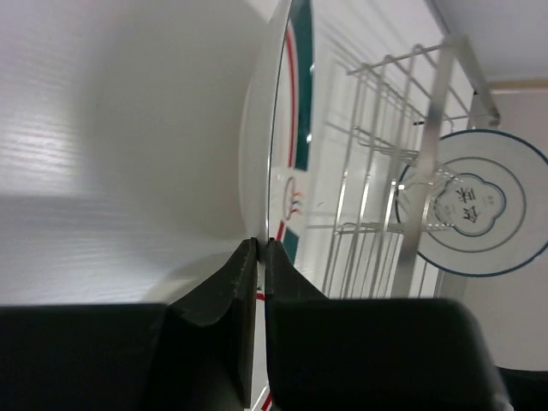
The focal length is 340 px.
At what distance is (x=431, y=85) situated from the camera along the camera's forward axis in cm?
55.6

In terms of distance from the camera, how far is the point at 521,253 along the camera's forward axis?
432mm

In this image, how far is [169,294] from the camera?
0.226 metres

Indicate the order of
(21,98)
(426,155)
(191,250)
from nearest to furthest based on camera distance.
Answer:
(21,98)
(191,250)
(426,155)

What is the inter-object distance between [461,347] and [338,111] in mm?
341

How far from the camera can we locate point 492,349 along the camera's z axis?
3.069 feet

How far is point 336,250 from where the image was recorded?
40.1 centimetres

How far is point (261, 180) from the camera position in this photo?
0.483ft

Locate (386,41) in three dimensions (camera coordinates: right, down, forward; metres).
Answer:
(0.134, -0.202, 0.409)

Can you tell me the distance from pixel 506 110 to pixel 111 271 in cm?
112.9

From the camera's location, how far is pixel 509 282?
3.058ft

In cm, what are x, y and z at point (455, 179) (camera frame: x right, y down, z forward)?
(25.1, -3.7, 46.7)

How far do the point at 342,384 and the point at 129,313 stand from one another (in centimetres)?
2.1

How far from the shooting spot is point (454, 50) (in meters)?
0.267

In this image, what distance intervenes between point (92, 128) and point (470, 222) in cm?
47.0

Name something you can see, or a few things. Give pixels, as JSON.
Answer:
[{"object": "wires", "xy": [425, 175]}]

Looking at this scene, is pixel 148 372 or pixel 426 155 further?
pixel 426 155

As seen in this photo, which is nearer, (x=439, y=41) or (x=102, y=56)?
(x=102, y=56)
